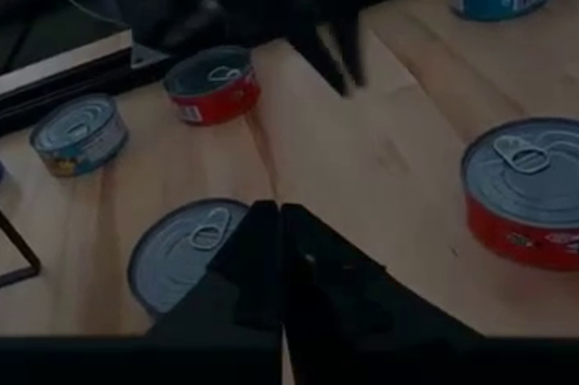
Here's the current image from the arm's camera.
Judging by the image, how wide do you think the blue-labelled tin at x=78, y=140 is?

7.7 centimetres

